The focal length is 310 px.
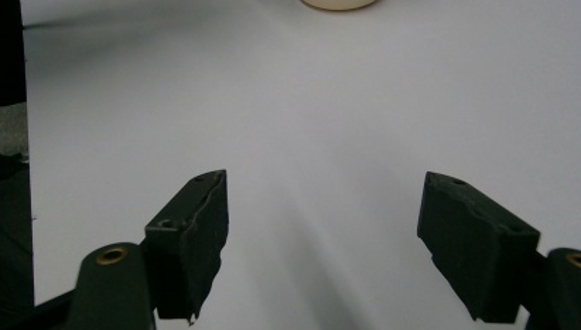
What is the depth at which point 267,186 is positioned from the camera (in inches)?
7.67

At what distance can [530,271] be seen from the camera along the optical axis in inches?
2.68

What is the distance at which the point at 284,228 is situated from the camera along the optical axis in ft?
0.579

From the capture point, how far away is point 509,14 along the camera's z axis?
284 millimetres

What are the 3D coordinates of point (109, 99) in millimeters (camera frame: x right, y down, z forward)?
(-152, -55, 258)

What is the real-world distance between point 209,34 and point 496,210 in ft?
0.987

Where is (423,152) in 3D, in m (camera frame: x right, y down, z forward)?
(0.087, -0.008, 0.200)

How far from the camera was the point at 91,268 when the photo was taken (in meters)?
0.065

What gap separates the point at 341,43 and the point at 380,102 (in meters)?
0.083

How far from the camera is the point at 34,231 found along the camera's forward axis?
0.187 meters

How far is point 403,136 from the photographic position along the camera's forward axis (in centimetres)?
20.9

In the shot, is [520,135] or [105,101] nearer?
[520,135]

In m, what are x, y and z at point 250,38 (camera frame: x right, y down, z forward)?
(-0.038, -0.121, 0.296)

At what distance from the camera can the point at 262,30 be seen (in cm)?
30.2

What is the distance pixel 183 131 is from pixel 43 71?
17.5cm

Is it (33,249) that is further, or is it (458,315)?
(33,249)

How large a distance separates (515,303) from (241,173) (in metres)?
0.159

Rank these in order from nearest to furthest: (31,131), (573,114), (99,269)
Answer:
(99,269) < (573,114) < (31,131)

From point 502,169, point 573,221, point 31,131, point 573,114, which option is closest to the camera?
point 573,221

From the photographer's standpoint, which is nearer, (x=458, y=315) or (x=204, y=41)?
(x=458, y=315)

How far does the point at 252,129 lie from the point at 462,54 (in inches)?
7.37

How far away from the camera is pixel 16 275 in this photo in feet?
0.900

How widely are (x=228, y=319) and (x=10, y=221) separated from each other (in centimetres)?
29.0
